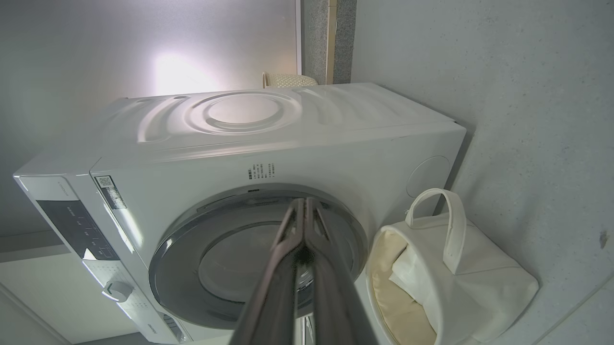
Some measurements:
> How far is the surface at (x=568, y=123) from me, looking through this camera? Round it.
Depth: 33 cm.
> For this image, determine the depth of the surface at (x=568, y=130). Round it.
Somewhere near 33 cm.
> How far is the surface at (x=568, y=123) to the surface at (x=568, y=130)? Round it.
About 1 cm, straight-line.
